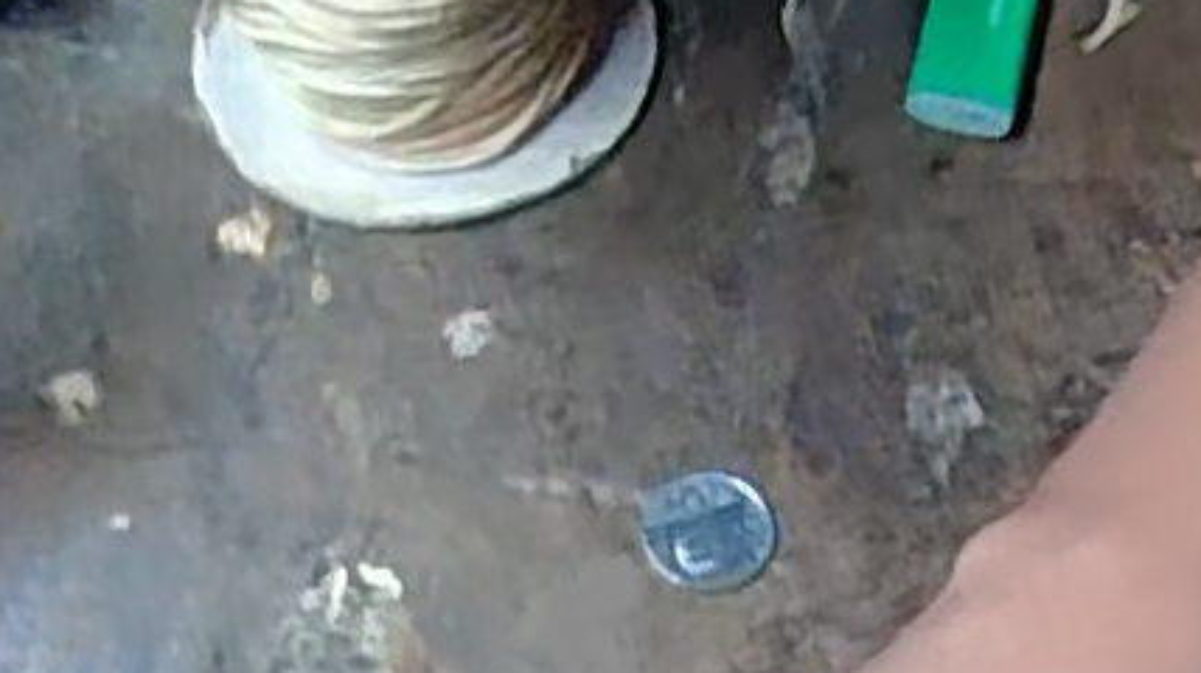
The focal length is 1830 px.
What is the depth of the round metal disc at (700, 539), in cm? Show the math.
Edge pixels: (638, 529), (779, 529)
Actual size ~ 2.7 cm
Size in pixels = 779 - 638 = 141 px
Depth = focal length * actual size / size in pixels = 1830 * 2.7 / 141 = 35.0 cm
